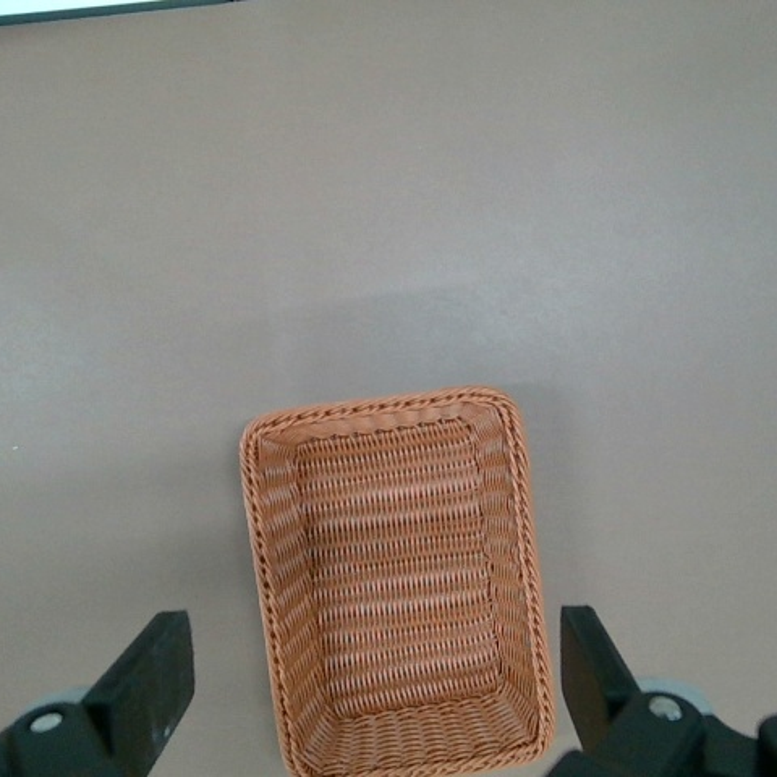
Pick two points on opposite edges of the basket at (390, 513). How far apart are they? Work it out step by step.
Actual size ~ 24.2 cm
Edge pixels: (261, 605), (537, 570)
Size in the image = sqrt((537 - 261)**2 + (605 - 570)**2) = 278 px
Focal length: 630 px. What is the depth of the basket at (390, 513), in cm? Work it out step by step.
Distance = focal length * actual size / size in the image = 630 * 24.2 / 278 = 54.8 cm
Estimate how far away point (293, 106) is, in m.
0.581
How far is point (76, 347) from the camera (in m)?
0.592
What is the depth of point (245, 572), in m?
0.603
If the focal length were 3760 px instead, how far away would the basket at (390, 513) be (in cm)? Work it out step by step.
Distance = focal length * actual size / size in the image = 3760 * 24.2 / 278 = 327.3 cm
